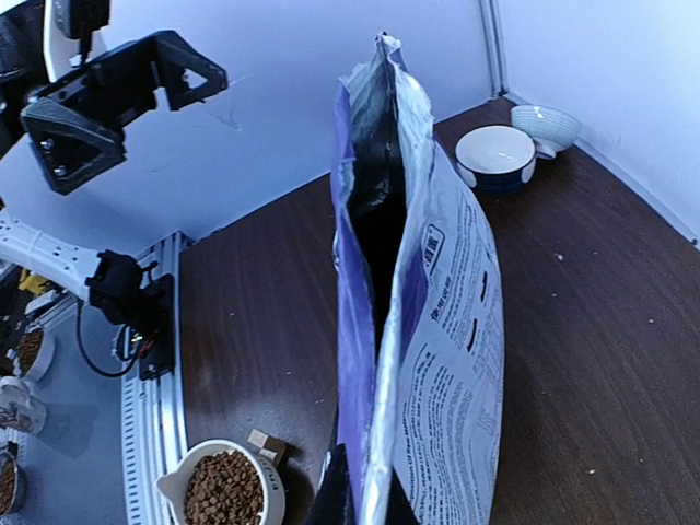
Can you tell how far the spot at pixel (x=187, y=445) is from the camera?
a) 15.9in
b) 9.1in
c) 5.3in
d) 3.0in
a
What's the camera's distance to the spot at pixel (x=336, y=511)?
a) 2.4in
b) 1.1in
a
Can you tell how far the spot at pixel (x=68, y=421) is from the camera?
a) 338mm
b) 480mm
b
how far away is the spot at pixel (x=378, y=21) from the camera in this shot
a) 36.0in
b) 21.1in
b
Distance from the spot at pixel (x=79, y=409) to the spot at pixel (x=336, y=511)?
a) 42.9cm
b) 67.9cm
b
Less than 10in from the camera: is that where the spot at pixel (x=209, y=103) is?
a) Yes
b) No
b
